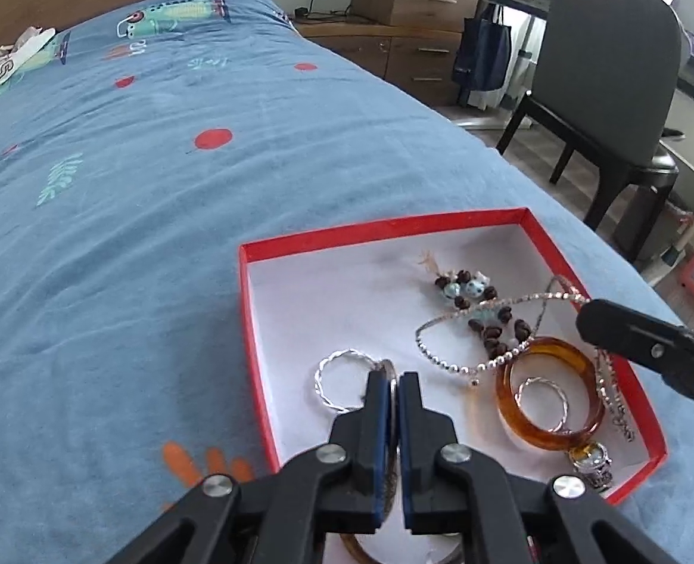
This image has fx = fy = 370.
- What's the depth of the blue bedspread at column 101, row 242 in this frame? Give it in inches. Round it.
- Roughly 10 inches.
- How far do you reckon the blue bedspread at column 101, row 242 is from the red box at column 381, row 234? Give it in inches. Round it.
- Roughly 9 inches.
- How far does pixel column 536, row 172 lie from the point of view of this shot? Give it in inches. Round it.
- Roughly 53 inches.
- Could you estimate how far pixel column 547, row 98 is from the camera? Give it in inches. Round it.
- Roughly 31 inches.
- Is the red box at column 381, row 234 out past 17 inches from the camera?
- No.
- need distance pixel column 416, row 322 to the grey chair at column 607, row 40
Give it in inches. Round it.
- Roughly 34 inches.
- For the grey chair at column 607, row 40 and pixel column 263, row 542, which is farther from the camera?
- The grey chair at column 607, row 40.
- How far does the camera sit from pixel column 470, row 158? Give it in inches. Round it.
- Roughly 15 inches.
